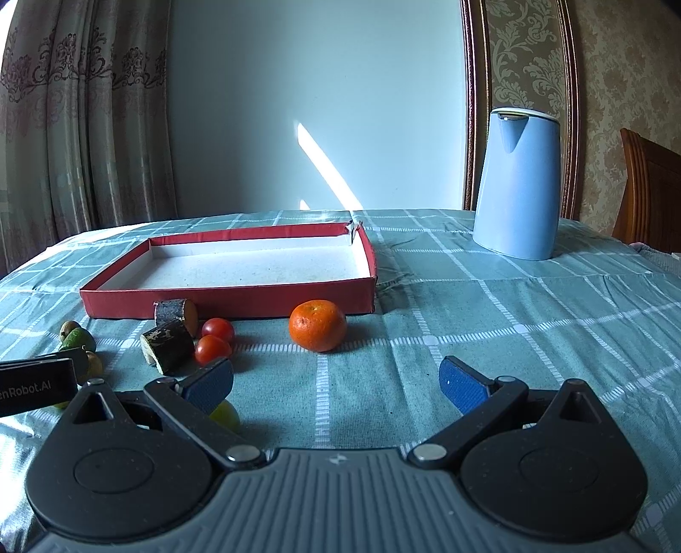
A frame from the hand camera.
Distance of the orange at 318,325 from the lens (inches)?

Roughly 9.1 in.

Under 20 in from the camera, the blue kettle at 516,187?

Yep.

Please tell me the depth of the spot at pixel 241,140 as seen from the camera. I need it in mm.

Roughly 1132 mm.

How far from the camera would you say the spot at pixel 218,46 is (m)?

Roughly 0.971 m.

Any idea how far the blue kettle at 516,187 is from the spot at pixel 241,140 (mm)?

Roughly 1063 mm.

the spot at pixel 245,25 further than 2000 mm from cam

Nope.

